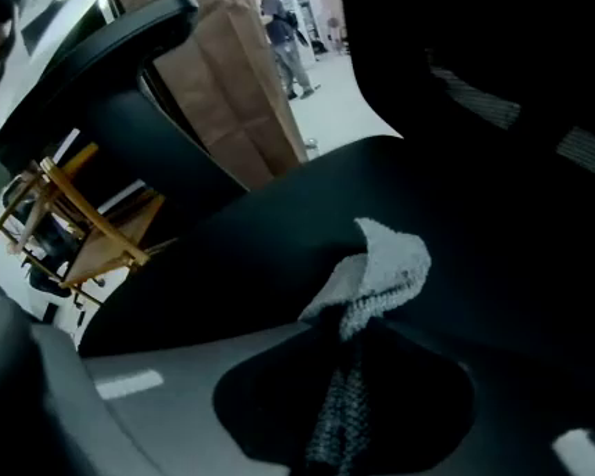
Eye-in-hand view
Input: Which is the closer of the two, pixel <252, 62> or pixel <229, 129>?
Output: Pixel <252, 62>
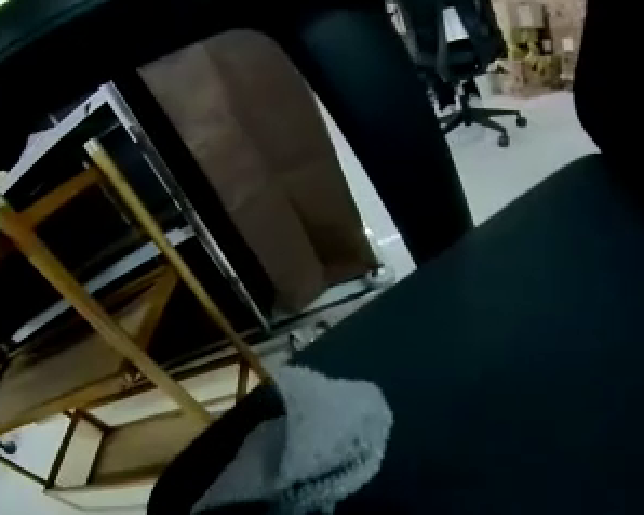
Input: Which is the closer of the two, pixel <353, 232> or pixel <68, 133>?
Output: Pixel <68, 133>
